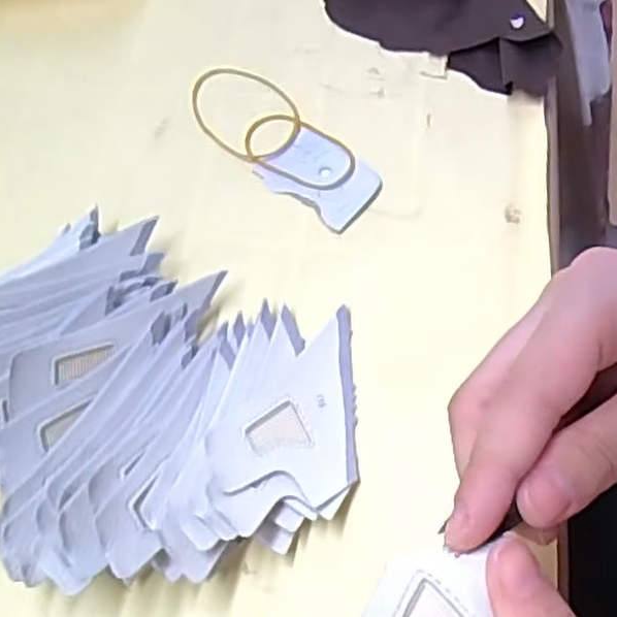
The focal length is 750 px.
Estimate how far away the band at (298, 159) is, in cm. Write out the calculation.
Endpoints: (249, 128), (352, 175)
Actual span ≈ 5.3 cm
Span in pixels = √((352 - 249)² + (175 - 128)²) = 113 px
Distance from the camera = focal length × actual span / span in pixels = 750 × 5.3 / 113 = 35.2 cm
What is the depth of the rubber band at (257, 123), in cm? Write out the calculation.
Endpoints: (196, 78), (291, 142)
Actual span ≈ 5.5 cm
Span in pixels = √((291 - 196)² + (142 - 78)²) = 115 px
Distance from the camera = focal length × actual span / span in pixels = 750 × 5.5 / 115 = 35.9 cm
